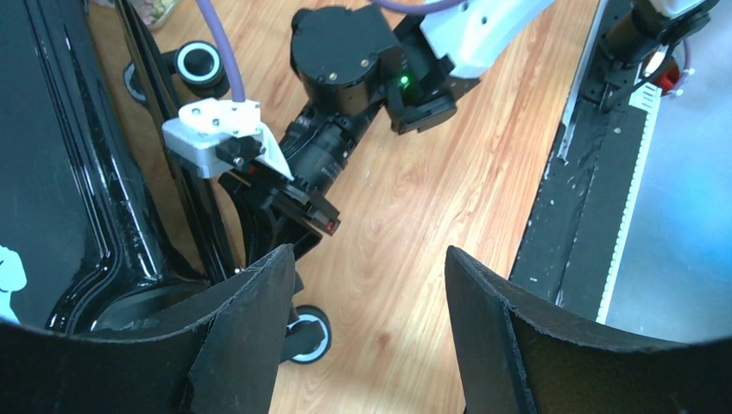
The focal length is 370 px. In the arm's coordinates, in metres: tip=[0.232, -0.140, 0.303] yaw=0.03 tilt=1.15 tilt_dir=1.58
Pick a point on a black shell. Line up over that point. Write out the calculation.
Black shell: at (53, 172)
Going straight down, the gripper lands at: (353, 289)
Offset right in the picture ≈ -0.173 m
Offset up in the picture ≈ 0.049 m
Picture right, in the arm's axes = (cos(yaw), sin(yaw)) = (cos(0.03), sin(0.03)) = (1.000, 0.030)
Picture up, in the arm's axes = (-sin(yaw), cos(yaw)) = (-0.030, 1.000)
Move = offset right · picture right + offset up · picture up = -0.173 · (1.000, 0.030) + 0.049 · (-0.030, 1.000) = (-0.174, 0.044) m
Target = tip + move = (0.232, -0.140) + (-0.174, 0.044) = (0.058, -0.096) m
Length of the move = √((-0.174)² + 0.044²) = 0.179 m
Lined up before moving (within 0.02 m)? 0.179 ≥ 0.02, so no
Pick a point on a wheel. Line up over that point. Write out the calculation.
Wheel: at (309, 331)
Going straight down, the gripper lands at: (353, 289)
Offset right in the picture ≈ -0.043 m
Offset up in the picture ≈ -0.045 m
Picture right, in the arm's axes = (cos(yaw), sin(yaw)) = (cos(0.03), sin(0.03)) = (1.000, 0.030)
Picture up, in the arm's axes = (-sin(yaw), cos(yaw)) = (-0.030, 1.000)
Move = offset right · picture right + offset up · picture up = -0.043 · (1.000, 0.030) + (-0.045) · (-0.030, 1.000) = (-0.042, -0.046) m
Target = tip + move = (0.232, -0.140) + (-0.042, -0.046) = (0.190, -0.186) m
Length of the move = √((-0.042)² + (-0.046)²) = 0.062 m
Lined up before moving (within 0.02 m)? 0.062 ≥ 0.02, so no
